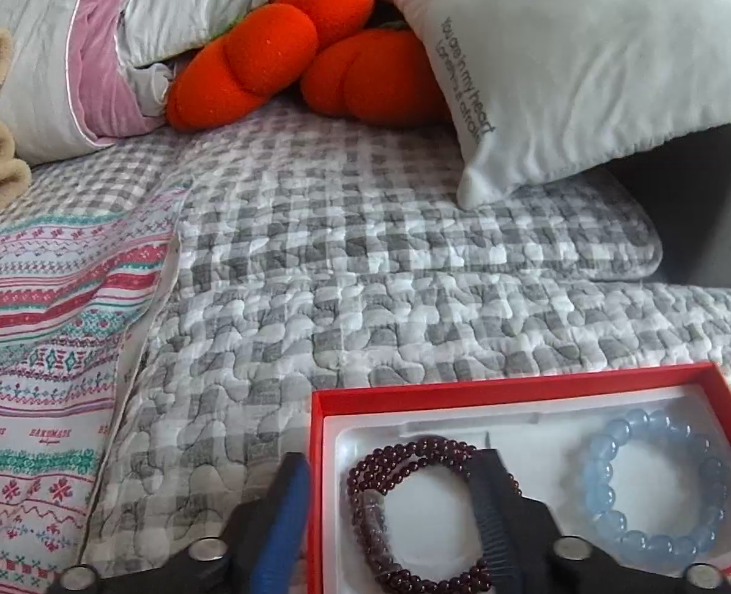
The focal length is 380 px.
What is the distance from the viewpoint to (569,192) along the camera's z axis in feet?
1.326

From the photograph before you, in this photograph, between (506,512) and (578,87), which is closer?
(506,512)

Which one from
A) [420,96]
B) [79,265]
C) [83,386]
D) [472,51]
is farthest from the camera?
[420,96]

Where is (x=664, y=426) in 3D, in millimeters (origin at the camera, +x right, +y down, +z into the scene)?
(126, 53, 154)

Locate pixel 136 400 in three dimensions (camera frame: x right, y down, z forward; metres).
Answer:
(-0.139, 0.059, 0.242)

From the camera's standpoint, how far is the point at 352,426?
16.6 centimetres

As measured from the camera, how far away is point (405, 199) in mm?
402

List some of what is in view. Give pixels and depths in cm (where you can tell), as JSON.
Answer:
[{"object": "dark red bead bracelet", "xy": [394, 516]}, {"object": "red box", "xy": [517, 396], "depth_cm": 16.5}]

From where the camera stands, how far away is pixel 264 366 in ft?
0.800

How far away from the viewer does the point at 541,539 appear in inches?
3.00

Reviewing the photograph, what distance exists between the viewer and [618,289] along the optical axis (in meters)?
0.292

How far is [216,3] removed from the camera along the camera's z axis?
22.93 inches

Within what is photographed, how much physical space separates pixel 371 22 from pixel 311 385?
0.576 meters

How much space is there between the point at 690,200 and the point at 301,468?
39.2cm

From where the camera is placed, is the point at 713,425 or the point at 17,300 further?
the point at 17,300

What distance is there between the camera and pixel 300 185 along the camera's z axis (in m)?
0.429

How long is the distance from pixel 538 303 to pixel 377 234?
140 mm

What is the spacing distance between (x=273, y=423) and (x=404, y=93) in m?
0.407
